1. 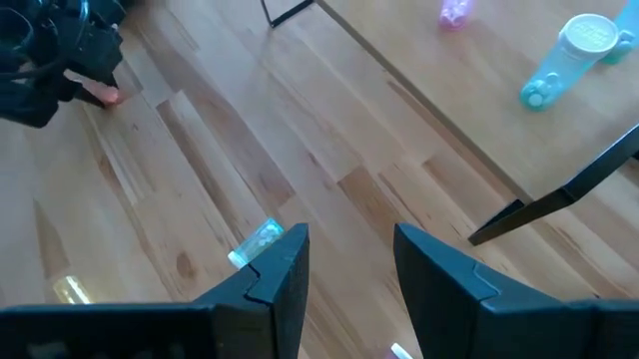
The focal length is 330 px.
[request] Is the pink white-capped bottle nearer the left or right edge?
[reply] right
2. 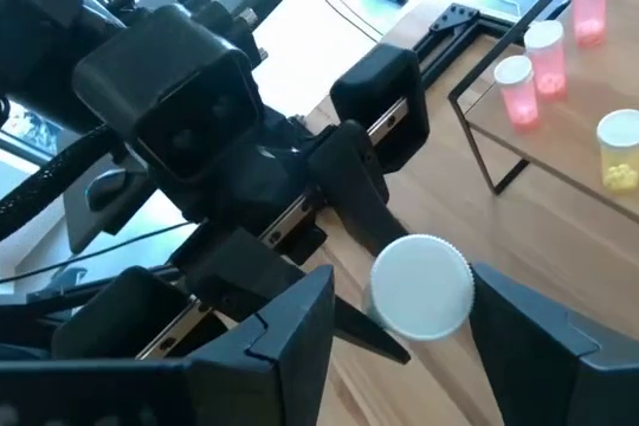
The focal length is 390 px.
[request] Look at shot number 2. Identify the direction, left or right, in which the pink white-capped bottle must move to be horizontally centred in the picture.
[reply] left
